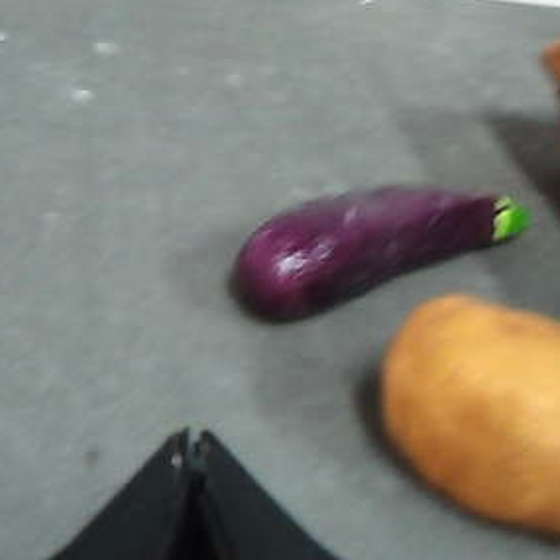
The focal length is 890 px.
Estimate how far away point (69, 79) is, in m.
0.500
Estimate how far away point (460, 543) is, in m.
0.275
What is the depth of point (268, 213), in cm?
41.7
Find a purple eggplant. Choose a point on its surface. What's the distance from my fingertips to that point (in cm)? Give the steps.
Where the fingertips would meet: pixel (191, 460), depth ~ 13.3 cm
Purple eggplant: pixel (331, 248), depth ~ 33.6 cm
Forward = object depth - fingertip depth = 33.6 - 13.3 = 20.3 cm
Right of the fingertips ~ 5.2 cm
Down from the fingertips ~ -3.9 cm
Straight-line distance = sqrt(forward**2 + right**2 + down**2) = sqrt(20.3**2 + 5.2**2 + (-3.9)**2) = 21.3 cm
